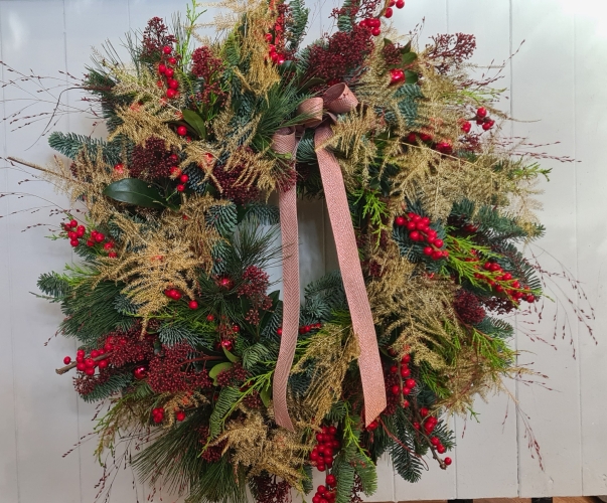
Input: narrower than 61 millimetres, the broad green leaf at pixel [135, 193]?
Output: yes
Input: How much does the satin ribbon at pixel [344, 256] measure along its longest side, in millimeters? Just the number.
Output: 360
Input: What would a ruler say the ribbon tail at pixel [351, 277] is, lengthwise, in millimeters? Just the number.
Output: 325
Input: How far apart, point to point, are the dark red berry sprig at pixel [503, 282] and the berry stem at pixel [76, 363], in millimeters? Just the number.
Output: 481
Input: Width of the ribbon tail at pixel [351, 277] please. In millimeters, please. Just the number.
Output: 20
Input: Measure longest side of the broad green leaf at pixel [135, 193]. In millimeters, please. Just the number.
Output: 67
